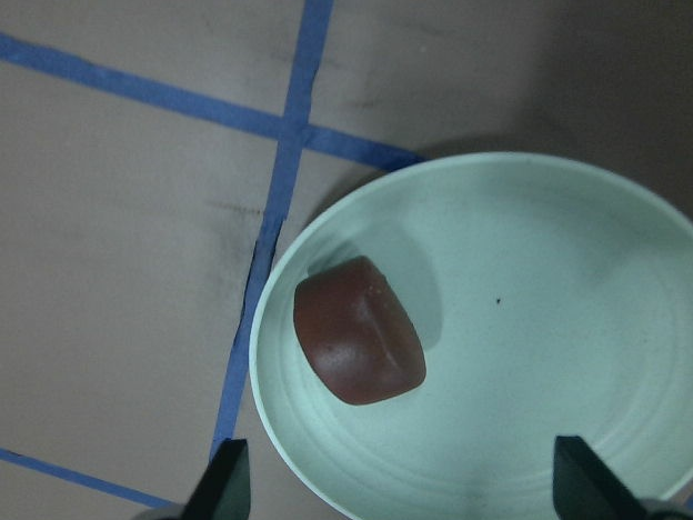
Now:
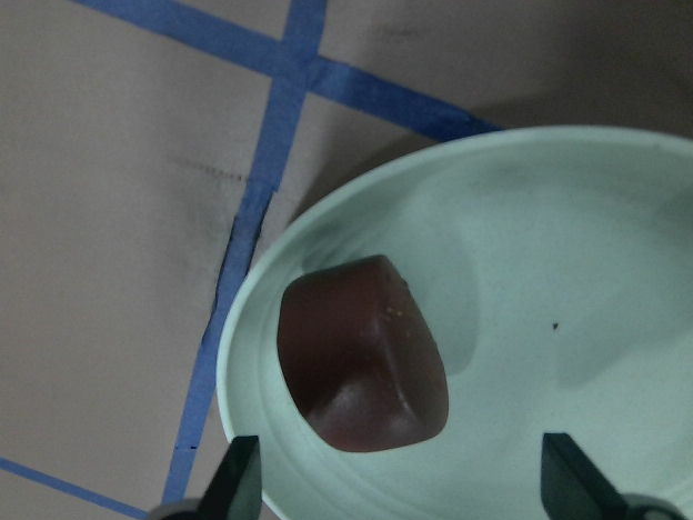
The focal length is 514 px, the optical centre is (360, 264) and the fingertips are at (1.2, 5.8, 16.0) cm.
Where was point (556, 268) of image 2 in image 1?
[492, 257]
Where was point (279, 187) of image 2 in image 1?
[287, 216]
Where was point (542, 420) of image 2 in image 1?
[502, 379]
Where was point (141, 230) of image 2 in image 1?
[186, 258]
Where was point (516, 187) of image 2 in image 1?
[454, 199]
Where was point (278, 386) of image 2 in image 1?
[295, 369]
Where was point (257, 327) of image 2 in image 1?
[277, 319]
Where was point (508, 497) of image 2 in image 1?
[485, 454]
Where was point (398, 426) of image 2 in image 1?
[388, 379]
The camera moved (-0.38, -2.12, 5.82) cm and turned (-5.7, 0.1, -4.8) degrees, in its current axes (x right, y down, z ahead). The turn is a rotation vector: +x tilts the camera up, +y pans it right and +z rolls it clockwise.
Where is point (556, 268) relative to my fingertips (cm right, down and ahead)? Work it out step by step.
Same point in image 1: (492, 257)
Lens distortion: small
Corrected for the turn = (492, 257) rotated by (5.7, -0.1, 4.8) degrees = (494, 217)
Parallax in x = 494 − 556 = -62 px
Pixels from centre = 494 − 360 = 134 px
Depth = (focal length × move right − pixels from centre × move ahead) ÷ parallax = (514 × (-0.38) − 134 × 5.82) ÷ (-62) = (-195.32 − 779.88) ÷ (-62) = -975.2 ÷ (-62) = 15.7 cm
Right of the camera = (x − centre x) × depth ÷ focal length = (556 − 360) × 15.7 ÷ 514 = 6.0 cm
Down from the camera = (y − centre y) × depth ÷ focal length = (268 − 264) × 15.7 ÷ 514 = 0.1 cm
From the fingertips = (right, down, depth) − fingertips = (6.0, 0.1, 15.7) − (1.2, 5.8, 16.0) = (4.8, -5.7, -0.3) cm
Between the fingers? no
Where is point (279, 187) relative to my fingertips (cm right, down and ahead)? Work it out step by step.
Same point in image 1: (287, 216)
Lens distortion: small
Corrected for the turn = (287, 216) rotated by (5.7, -0.1, 4.8) degrees = (291, 158)
Parallax in y = 158 − 187 = -29 px
Pixels from centre = 158 − 264 = -106 px
Depth = (focal length × move down − pixels from centre × move ahead) ÷ parallax = (514 × (-2.12) − (-106) × 5.82) ÷ (-29) = (-1089.68 − (-616.92)) ÷ (-29) = -472.76 ÷ (-29) = 16.3 cm
Right of the camera = (x − centre x) × depth ÷ focal length = (279 − 360) × 16.3 ÷ 514 = -2.6 cm
Down from the camera = (y − centre y) × depth ÷ focal length = (187 − 264) × 16.3 ÷ 514 = -2.4 cm
From the fingertips = (right, down, depth) − fingertips = (-2.6, -2.4, 16.3) − (1.2, 5.8, 16.0) = (-3.8, -8.2, 0.3) cm
Between the fingers? no
